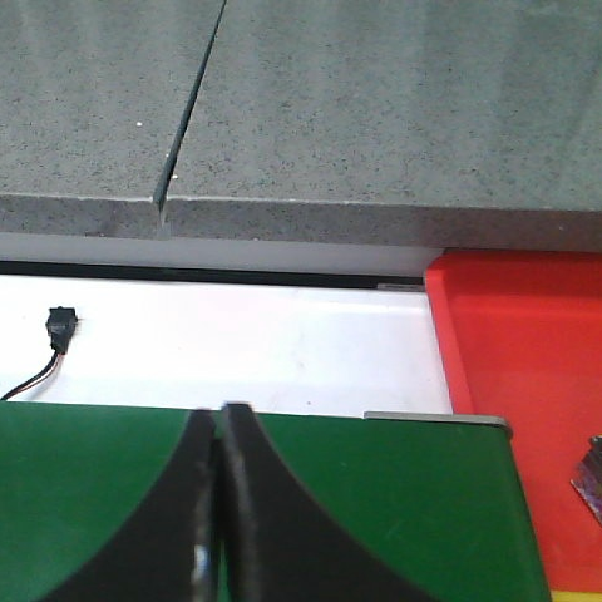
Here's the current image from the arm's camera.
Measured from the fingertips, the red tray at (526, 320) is 43.9 cm away.
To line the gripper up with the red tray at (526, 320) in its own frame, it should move 23.7 cm to the right and 12.4 cm down.
